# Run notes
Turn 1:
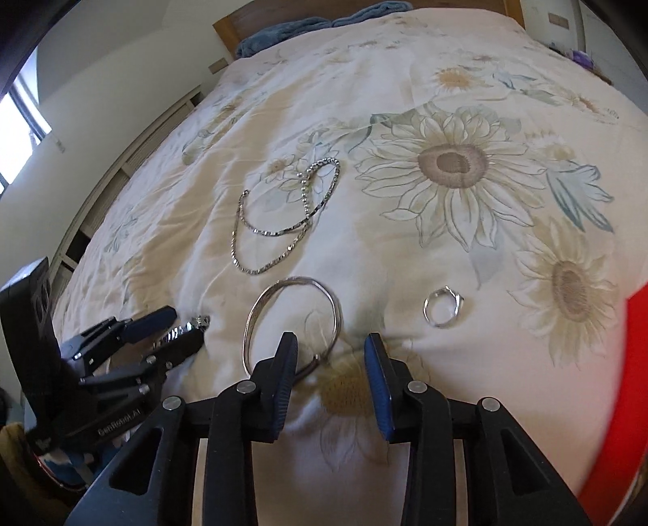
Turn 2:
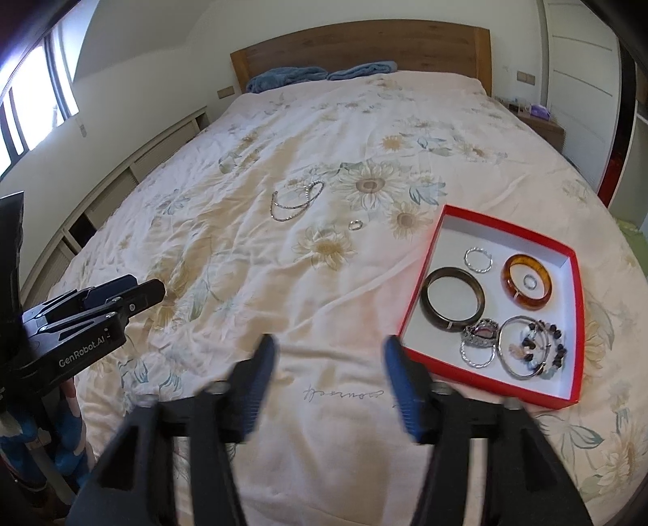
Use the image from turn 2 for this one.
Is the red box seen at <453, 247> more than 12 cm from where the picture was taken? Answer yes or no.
Yes.
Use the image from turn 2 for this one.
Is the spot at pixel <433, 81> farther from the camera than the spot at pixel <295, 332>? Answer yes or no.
Yes.
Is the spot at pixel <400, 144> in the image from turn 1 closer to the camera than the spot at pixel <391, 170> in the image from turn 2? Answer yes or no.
Yes.
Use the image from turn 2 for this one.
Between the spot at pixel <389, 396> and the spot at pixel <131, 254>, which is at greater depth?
spot at pixel <131, 254>
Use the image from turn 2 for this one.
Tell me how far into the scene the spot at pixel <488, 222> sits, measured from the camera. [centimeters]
27.3
